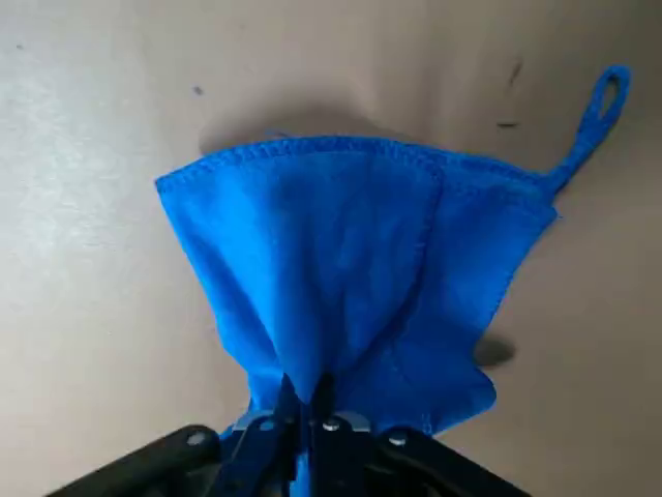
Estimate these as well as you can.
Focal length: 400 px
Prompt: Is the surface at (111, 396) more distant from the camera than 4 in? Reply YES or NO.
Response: YES

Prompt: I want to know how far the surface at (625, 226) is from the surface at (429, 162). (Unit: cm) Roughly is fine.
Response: 11 cm

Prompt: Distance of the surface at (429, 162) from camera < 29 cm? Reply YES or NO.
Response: YES

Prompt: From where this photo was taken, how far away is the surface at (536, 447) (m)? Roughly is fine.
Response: 0.29 m

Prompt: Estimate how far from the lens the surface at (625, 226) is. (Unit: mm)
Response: 189 mm

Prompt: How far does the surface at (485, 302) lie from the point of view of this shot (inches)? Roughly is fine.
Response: 6 in

